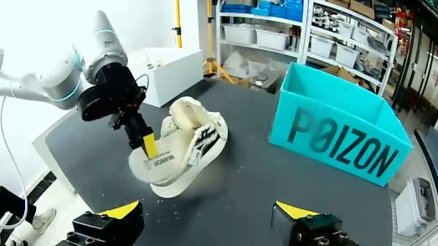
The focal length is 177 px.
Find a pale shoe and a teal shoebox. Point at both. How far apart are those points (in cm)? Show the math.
Pale shoe: at (185, 150), depth ≈ 34.1 cm
Teal shoebox: at (342, 133), depth ≈ 31.5 cm
Gap across the image ≈ 35.3 cm
Depth gap = 34.1 − 31.5 = 2.6 cm
Straight-line distance = √(gap across the image² + depth gap²) = √(35.3² + 2.6²) = 35.4 cm
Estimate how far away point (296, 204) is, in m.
0.314
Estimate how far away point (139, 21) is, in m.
1.447
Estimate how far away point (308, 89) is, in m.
0.546
